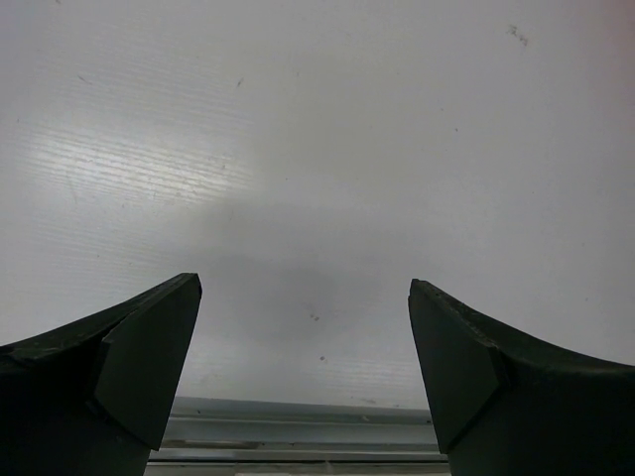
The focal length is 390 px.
**In three-dimensional space, how far apart are the metal rail seen at [298, 413] and the spot at [236, 335] (metres)? Answer in a sentence.**
Going straight from the metal rail seen at [298, 413] to the spot at [236, 335] covers 0.098 meters.

**Give me the range from the camera to the metal rail seen at [298, 413]. Answer in metres. Answer in a sentence.**
From the lens, the metal rail seen at [298, 413] is about 0.363 meters away.

**How far off is the spot at [463, 268] from whoever took this picture (metres)? Answer in a sentence.**
The distance between the lens and the spot at [463, 268] is 0.387 meters.

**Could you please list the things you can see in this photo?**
There are two black gripper fingers, a scuffed whitish-grey surface, and a grey ridged strip along the bottom edge.

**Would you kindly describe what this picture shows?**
The picture shows a robot gripper's two dark fingers over a mostly bare, pale grey surface with small marks and a soft patch of reflected light, with a ridged strip along its lower edge.

